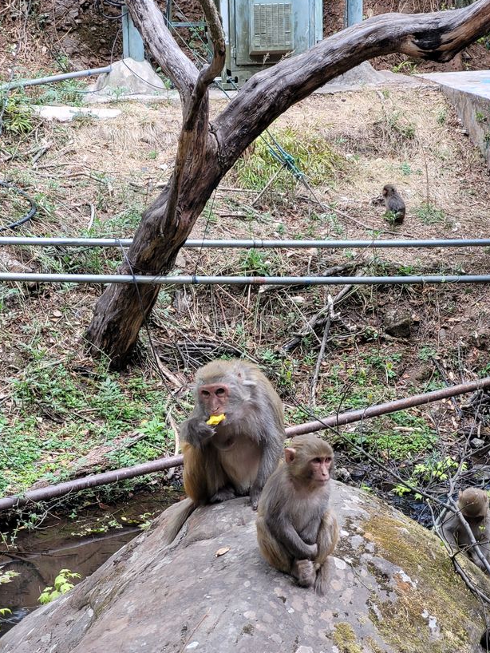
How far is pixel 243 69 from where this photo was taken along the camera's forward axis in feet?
46.3

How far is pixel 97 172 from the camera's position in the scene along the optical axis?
459 inches

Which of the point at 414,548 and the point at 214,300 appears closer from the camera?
the point at 414,548

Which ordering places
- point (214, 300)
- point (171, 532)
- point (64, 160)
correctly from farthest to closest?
point (64, 160) → point (214, 300) → point (171, 532)

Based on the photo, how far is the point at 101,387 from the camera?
877cm

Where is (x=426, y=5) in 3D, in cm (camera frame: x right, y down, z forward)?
(438, -775, 1895)

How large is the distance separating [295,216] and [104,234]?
2.84m

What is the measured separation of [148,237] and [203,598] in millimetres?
4673

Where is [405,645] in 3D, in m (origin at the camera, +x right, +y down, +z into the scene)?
(0.74, 1.47, 3.62)

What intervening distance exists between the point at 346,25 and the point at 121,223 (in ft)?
22.6

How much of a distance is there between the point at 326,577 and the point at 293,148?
9.35 metres

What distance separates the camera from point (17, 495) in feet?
21.6

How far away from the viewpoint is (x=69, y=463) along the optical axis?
768 centimetres

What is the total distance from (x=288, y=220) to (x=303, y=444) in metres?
7.81

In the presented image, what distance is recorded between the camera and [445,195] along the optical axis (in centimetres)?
1210

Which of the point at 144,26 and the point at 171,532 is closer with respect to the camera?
the point at 171,532

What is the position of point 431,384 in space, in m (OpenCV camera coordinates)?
(2.13, 0.66, 8.98)

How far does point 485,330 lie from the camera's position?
31.2 ft

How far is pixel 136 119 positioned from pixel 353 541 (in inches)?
394

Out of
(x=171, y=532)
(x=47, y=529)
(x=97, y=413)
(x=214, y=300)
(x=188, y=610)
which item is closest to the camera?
(x=188, y=610)

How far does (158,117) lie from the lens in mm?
12831

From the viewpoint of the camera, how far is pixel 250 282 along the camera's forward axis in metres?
8.62

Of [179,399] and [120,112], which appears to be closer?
[179,399]
